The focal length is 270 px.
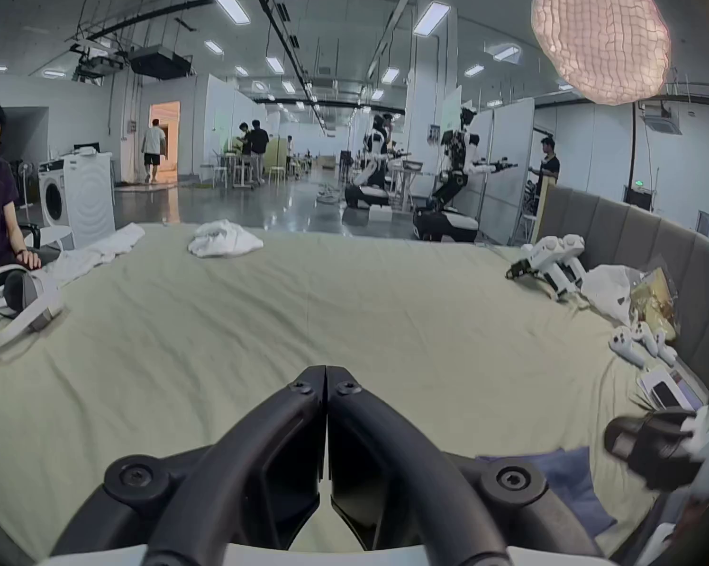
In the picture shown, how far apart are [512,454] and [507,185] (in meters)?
3.220

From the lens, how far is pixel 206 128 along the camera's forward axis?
5113mm

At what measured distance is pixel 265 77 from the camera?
5.620 m

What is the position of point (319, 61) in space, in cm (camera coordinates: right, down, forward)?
(-83.3, -613.6, 570.1)

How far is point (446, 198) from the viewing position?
2703 millimetres

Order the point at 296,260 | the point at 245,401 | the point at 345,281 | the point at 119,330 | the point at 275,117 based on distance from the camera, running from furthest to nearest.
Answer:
the point at 275,117 → the point at 296,260 → the point at 345,281 → the point at 119,330 → the point at 245,401

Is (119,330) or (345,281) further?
(345,281)

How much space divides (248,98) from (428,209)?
629.7 cm

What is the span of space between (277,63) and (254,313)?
7.772 metres

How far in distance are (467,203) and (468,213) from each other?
0.155m

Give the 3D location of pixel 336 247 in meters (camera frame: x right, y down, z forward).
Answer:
(-0.061, -0.124, 0.927)

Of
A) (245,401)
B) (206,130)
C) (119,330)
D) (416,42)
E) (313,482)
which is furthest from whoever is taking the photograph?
(206,130)

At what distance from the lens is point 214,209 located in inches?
134.61

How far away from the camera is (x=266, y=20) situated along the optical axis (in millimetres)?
3901

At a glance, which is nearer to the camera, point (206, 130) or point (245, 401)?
point (245, 401)

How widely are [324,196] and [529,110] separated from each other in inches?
142.12

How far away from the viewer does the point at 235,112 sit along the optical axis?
222.76 inches

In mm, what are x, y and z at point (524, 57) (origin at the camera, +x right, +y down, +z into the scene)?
(4799, -5717, 4473)

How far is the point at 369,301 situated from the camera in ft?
1.984

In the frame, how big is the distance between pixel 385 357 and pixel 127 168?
7.841 meters

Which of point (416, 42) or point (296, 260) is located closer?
point (296, 260)

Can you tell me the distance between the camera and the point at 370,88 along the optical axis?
19.577ft

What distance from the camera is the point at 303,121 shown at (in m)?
6.116
